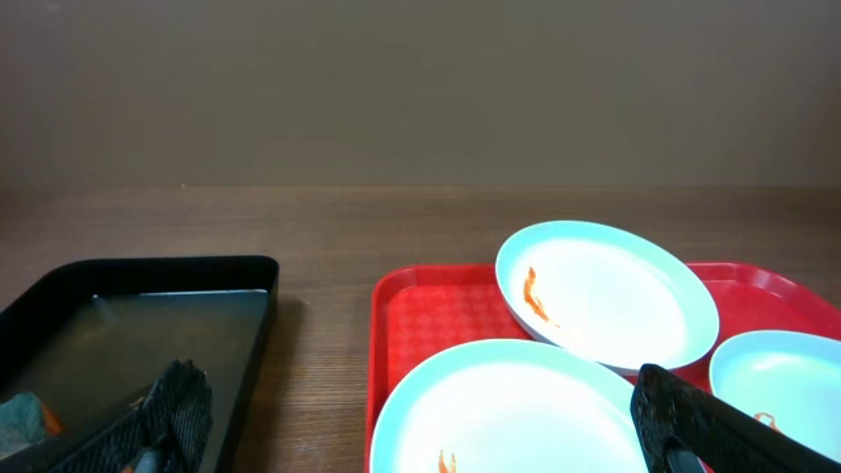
In gripper-forward terms, how far away is the tray at column 439, row 309 from the tips (cm)? A rough figure will do. Reply in plain English.
Still 24 cm.
Along the viewing direction, how far away is the pale mint-white plate at column 632, row 313 (cm)? A rough figure will do. Reply in plain English.
Its depth is about 37 cm.
Which way must you shift to be aligned with the pale mint-white plate at column 632, row 313: left or right? Reply in plain English.
For the pale mint-white plate at column 632, row 313, it's right.
